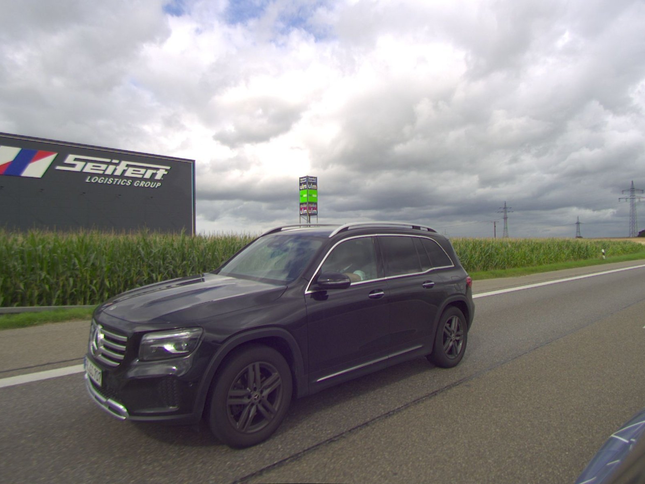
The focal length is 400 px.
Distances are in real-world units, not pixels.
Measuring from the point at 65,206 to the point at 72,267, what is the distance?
46.3 m

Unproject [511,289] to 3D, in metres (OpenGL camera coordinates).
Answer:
(5.62, -1.36, -12.28)

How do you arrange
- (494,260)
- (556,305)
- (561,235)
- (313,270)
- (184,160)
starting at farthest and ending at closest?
(184,160) > (561,235) > (494,260) > (556,305) > (313,270)

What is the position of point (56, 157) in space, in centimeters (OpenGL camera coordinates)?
(-3307, 1012, -4799)

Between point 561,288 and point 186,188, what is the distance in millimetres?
55614

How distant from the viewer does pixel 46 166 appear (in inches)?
1858

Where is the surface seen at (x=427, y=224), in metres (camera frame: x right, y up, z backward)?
(1.32, 0.21, -5.12)

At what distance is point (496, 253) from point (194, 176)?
47112 millimetres

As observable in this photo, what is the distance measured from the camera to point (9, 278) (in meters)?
9.40

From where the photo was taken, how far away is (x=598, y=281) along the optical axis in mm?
14704

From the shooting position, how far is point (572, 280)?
15.0m

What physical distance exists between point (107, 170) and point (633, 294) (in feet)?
184

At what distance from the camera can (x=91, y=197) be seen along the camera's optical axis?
166 ft

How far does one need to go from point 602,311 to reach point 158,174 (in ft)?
189

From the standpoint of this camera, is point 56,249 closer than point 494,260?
Yes

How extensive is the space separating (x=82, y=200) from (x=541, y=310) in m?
54.9

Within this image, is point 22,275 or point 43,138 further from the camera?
point 43,138

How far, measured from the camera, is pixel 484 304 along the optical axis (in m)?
9.40

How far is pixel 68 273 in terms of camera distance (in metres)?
10.4

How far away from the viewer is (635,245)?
54082mm

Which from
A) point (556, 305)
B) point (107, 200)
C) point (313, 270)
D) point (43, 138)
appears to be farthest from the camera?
point (107, 200)

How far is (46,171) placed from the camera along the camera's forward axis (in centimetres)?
4722

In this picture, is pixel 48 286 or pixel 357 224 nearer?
pixel 357 224
